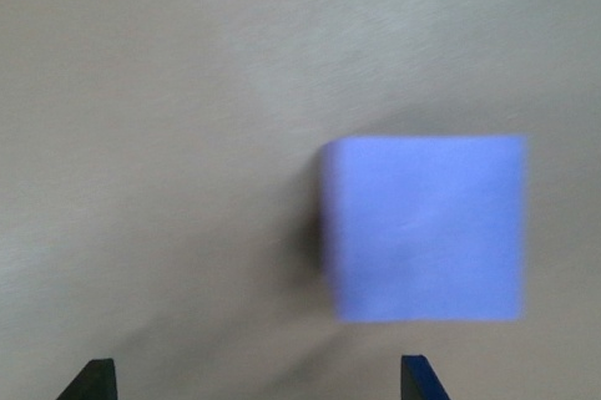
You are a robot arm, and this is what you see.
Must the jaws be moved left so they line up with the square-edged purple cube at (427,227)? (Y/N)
N
